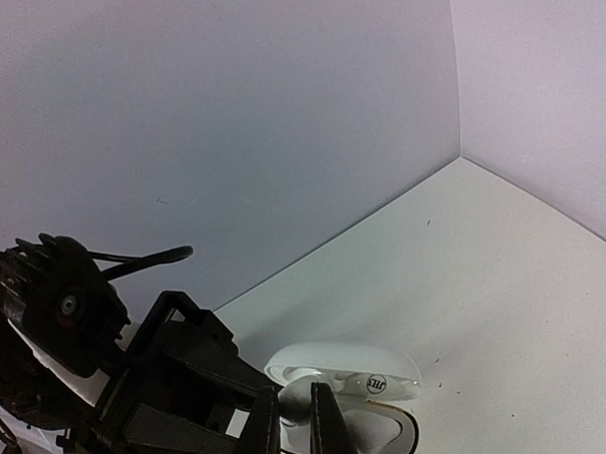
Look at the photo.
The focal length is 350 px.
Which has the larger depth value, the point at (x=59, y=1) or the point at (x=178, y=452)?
The point at (x=59, y=1) is farther.

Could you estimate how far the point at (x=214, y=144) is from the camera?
I'd estimate 42.9 cm.

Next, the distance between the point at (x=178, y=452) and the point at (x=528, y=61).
That's roughly 62.6 cm.

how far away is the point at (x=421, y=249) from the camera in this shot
I'd say 54.7 cm.

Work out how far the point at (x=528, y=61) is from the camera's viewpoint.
Somewhere near 42.7 cm.

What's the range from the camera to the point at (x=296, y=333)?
Close to 49.9 cm.

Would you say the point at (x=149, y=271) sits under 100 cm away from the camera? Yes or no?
Yes

